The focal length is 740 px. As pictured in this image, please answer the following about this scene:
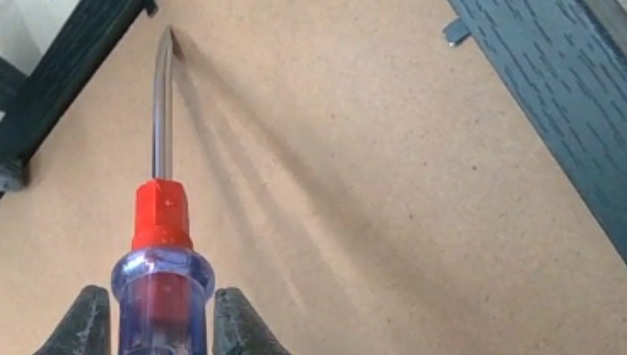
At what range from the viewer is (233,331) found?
0.115m

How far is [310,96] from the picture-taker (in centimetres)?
17.9

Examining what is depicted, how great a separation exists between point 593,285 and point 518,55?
0.044 metres

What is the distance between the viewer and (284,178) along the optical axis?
184 millimetres

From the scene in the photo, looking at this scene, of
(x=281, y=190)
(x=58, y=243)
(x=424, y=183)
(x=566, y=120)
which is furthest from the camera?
(x=58, y=243)

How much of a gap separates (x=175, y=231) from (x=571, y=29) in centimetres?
8.1

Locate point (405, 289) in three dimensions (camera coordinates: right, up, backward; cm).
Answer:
(1.9, -2.4, -16.6)

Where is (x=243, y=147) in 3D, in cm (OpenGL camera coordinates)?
(-1.9, 0.8, -19.2)

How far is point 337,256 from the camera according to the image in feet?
0.576

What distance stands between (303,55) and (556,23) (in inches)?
2.32

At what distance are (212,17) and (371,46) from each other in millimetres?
50

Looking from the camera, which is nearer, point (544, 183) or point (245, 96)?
point (544, 183)

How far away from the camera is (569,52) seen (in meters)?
0.139

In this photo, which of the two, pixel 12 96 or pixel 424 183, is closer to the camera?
pixel 424 183

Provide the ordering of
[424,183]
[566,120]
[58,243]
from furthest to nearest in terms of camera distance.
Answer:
[58,243]
[424,183]
[566,120]

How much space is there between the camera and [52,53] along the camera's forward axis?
23.3 centimetres

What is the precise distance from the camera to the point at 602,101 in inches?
5.39

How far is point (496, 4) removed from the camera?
147mm

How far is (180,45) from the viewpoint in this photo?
0.669 feet

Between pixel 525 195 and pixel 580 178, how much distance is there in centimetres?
1.2

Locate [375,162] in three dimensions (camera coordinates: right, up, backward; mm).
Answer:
(13, 3, -169)

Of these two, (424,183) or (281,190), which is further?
(281,190)
